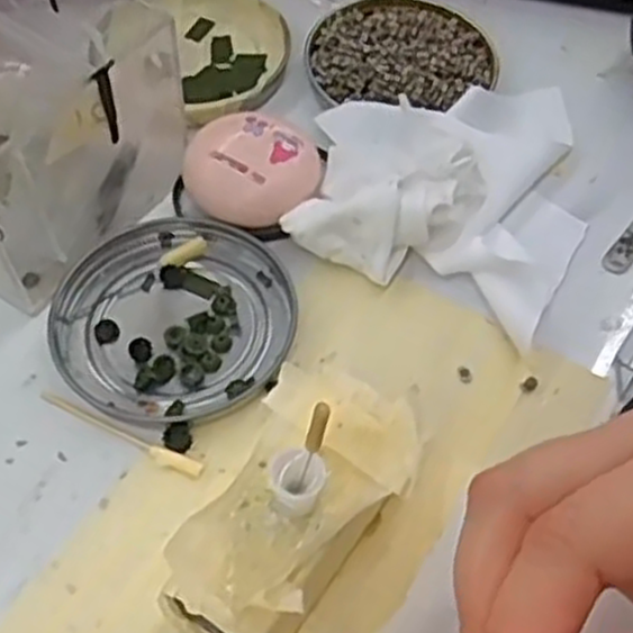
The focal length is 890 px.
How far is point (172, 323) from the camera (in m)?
0.30
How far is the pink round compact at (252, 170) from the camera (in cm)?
32.7
